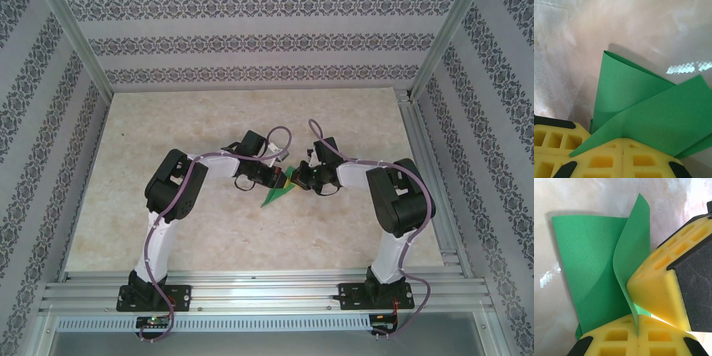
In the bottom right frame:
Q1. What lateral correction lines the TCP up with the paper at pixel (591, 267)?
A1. 2.6 centimetres to the left.

